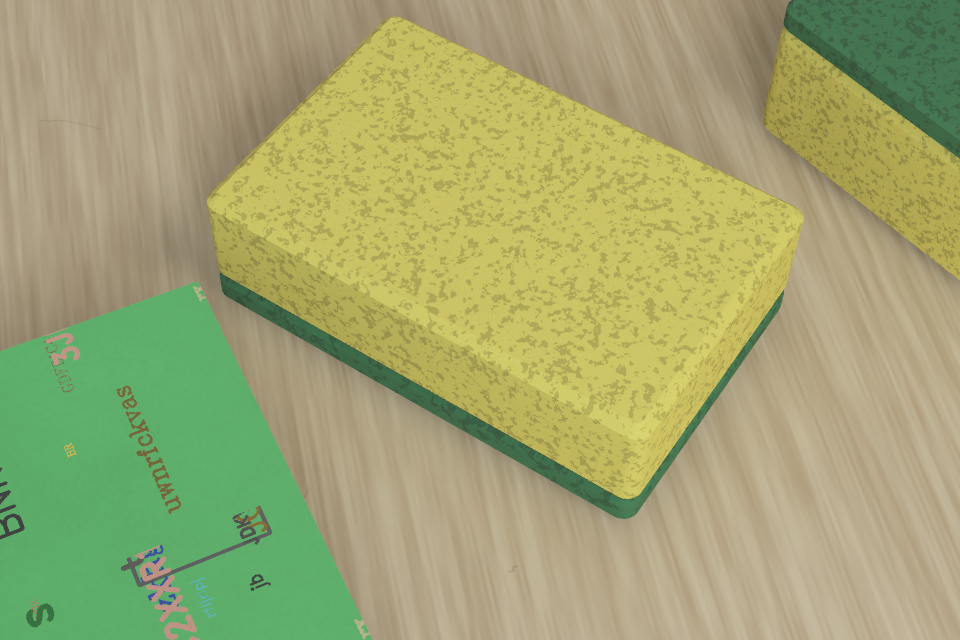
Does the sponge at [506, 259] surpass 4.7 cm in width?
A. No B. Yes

B. Yes

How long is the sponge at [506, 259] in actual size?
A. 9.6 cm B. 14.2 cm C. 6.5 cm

A. 9.6 cm

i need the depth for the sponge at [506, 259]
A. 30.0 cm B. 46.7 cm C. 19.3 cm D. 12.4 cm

A. 30.0 cm

